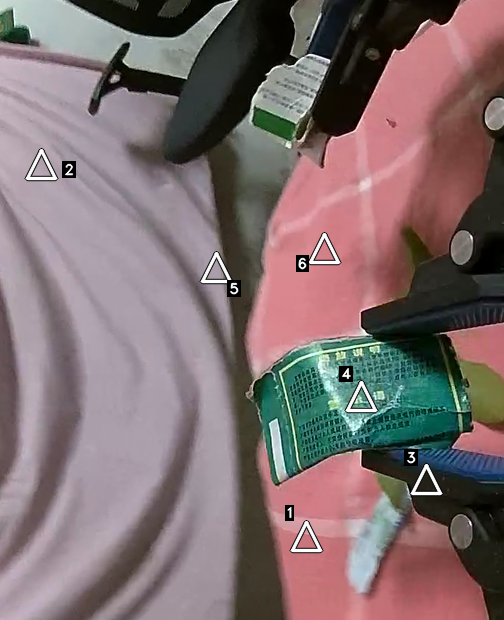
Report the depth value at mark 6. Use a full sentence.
The distance from the camera to mark 6 is 300 mm.
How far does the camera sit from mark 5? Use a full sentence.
The camera sees mark 5 at a depth of 1146 mm.
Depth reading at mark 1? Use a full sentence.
The estimated depth of mark 1 from the camera is 231 mm.
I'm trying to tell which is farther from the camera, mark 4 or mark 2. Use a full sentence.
Between mark 4 and mark 2, the more distant from the lens is mark 2.
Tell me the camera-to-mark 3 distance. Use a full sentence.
The distance between the lens and mark 3 is 80 mm.
